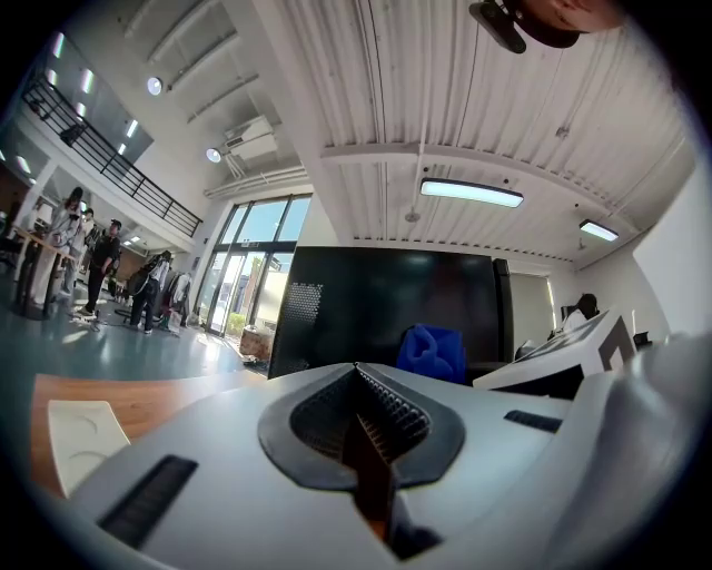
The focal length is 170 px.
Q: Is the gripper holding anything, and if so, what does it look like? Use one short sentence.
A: There is something thin and brown between the jaws, but it isn't clear whether they are gripping it.
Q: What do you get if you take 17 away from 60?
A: It's 43.
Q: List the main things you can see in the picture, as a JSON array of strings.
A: ["large dark screen", "blue object", "people", "glass doors", "ceiling lights", "balcony railing", "pale tray", "wooden surface", "black gripper jaws"]
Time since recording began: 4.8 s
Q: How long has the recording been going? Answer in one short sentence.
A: The recording has been going for 4.8 seconds.
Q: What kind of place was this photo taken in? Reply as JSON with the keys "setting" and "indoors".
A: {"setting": "large open hall with a high ceiling", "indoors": true}
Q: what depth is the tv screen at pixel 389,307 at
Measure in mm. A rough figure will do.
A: approximately 242 millimeters
